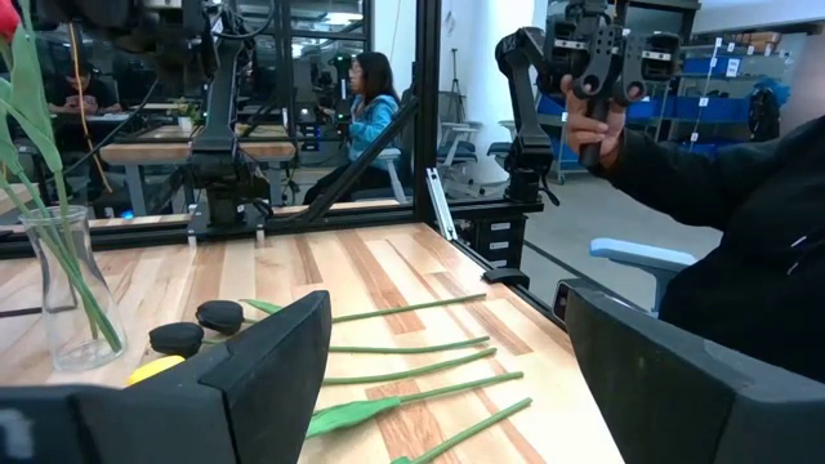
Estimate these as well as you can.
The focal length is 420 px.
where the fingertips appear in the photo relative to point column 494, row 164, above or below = below
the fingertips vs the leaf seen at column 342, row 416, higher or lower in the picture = higher
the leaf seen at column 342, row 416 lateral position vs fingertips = left by 2.8 inches
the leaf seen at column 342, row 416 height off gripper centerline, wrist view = down by 7.9 inches
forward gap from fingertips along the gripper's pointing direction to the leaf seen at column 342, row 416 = 6.9 inches
